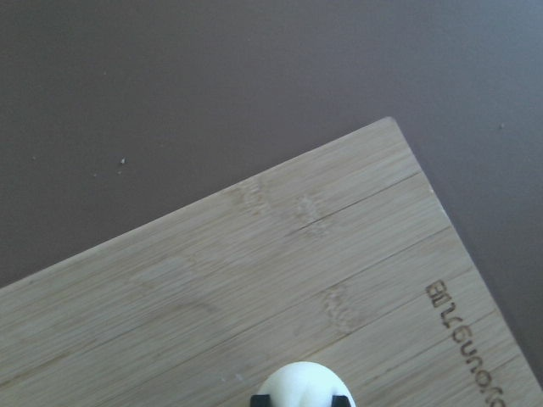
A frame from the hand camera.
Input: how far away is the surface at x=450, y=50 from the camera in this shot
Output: 262 mm.
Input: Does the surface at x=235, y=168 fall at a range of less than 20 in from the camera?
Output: Yes.
